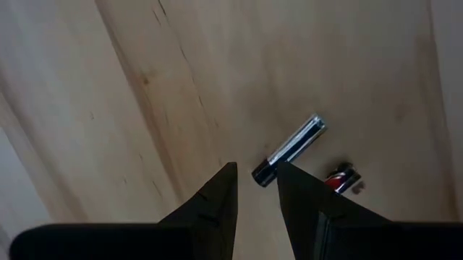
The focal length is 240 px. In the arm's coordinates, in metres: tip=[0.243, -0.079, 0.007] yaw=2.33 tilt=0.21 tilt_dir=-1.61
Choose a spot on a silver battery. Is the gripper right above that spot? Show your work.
Silver battery: pixel (290, 150)
Where the gripper would land: (256, 164)
Error right in the picture: about 0.016 m
Error up in the picture: about 0.008 m
Picture right, in the arm's axes = (cos(yaw), sin(yaw)) = (cos(2.33), sin(2.33)) = (-0.688, 0.725)
Picture up, in the arm's axes = (-sin(yaw), cos(yaw)) = (-0.725, -0.688)
Move = error right * picture right + error up * picture up = 0.016 * (-0.688, 0.725) + 0.008 * (-0.725, -0.688) = (-0.017, 0.006) m
New position = tip + move = (0.243, -0.079) + (-0.017, 0.006) = (0.226, -0.073) m
Length of the move = sqrt((-0.017)^2 + 0.006^2) = 0.018 m
Lined up (within 0.02 m)? 0.018 < 0.02, so yes
